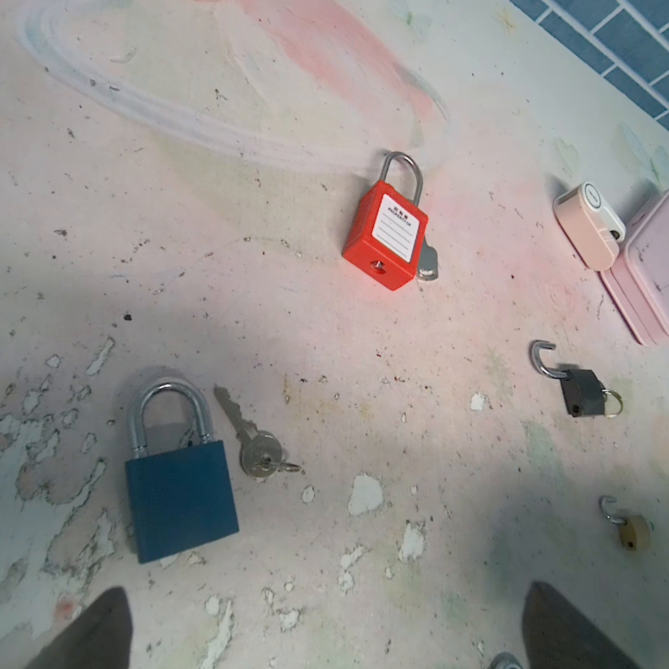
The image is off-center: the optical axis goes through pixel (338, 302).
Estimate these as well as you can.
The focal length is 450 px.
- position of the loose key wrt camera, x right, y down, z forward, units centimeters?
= [-3.2, 4.2, 20.2]
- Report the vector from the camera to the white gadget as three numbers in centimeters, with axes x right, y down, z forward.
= [22.1, -9.1, 37.3]
